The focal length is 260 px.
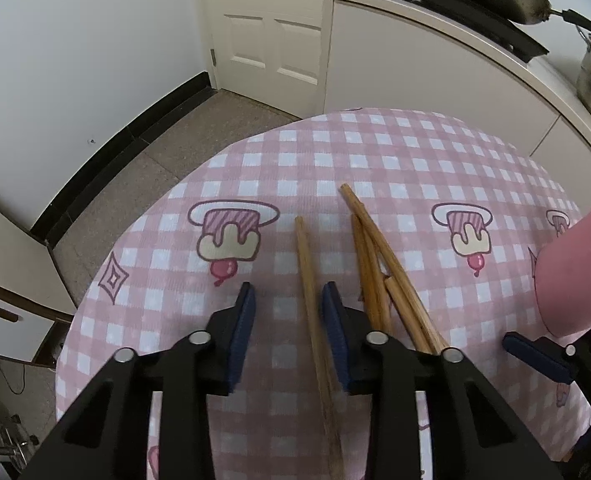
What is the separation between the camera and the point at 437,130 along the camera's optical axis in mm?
184

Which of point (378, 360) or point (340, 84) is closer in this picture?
point (378, 360)

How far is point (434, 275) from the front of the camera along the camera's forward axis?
131 millimetres

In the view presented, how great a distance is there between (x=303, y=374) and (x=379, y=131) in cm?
17.3

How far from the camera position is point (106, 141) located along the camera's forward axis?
99.8cm

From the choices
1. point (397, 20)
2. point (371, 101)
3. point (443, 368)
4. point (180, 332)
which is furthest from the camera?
point (371, 101)

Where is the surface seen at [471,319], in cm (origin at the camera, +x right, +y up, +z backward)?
(10.1, -4.7, -11.9)

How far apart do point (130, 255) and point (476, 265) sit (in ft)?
0.697

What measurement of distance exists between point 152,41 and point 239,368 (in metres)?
1.427

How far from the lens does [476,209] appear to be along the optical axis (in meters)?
0.150

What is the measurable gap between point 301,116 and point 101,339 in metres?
1.281

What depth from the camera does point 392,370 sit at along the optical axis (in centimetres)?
6.5

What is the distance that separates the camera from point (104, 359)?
10.5 cm

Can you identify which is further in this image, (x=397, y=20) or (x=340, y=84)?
(x=340, y=84)

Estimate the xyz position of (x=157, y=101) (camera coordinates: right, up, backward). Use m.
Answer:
(-0.755, 0.751, -1.120)

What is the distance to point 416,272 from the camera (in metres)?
0.132

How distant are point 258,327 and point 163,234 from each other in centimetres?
7.8

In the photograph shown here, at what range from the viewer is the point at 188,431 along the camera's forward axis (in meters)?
0.044

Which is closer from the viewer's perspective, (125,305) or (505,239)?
(125,305)

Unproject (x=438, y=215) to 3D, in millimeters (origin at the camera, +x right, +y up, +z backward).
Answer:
(92, 14, -148)

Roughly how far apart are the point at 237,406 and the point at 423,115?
255mm

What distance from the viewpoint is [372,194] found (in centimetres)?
15.4

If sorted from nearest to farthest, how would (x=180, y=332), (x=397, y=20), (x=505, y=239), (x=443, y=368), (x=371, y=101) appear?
(x=443, y=368) < (x=180, y=332) < (x=505, y=239) < (x=397, y=20) < (x=371, y=101)
